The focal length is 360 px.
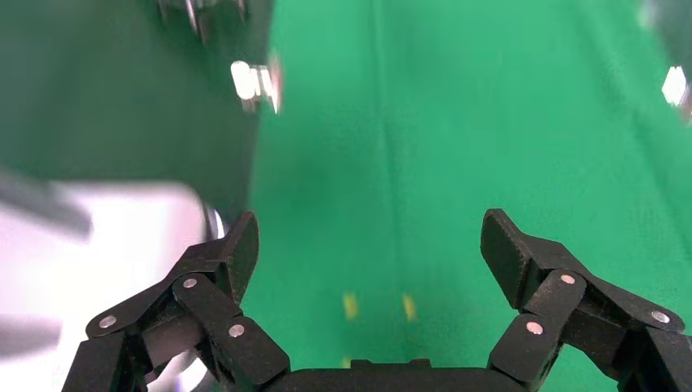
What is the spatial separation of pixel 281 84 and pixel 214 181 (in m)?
0.158

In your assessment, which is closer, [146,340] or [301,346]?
[146,340]

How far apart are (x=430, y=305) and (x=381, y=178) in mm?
147

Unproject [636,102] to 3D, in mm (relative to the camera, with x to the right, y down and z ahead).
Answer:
(353, -119, 431)

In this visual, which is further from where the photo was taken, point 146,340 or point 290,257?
point 290,257

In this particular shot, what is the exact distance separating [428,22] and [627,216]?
35.4 centimetres

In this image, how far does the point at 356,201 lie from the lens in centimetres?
39.8

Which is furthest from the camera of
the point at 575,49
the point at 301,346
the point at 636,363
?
the point at 575,49

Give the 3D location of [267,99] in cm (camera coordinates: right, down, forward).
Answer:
(-10.6, -13.2, 46.5)

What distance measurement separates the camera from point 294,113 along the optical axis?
1.484ft

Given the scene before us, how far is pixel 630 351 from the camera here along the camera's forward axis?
0.089 m

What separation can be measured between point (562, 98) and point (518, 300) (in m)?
0.416

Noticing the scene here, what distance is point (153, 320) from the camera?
9.2 cm

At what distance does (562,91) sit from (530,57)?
0.066 m

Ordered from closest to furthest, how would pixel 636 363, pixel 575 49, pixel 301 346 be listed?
pixel 636 363
pixel 301 346
pixel 575 49

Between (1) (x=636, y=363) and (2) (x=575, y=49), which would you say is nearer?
(1) (x=636, y=363)

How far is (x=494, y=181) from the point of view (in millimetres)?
398

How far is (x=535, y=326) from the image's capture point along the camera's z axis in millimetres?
81

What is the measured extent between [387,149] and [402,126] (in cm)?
3.8

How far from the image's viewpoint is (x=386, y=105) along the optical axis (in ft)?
1.476

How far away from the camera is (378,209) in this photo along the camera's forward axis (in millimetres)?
393

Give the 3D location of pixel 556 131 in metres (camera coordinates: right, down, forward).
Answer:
(0.248, -0.081, 0.422)

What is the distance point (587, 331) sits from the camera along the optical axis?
9.7 cm
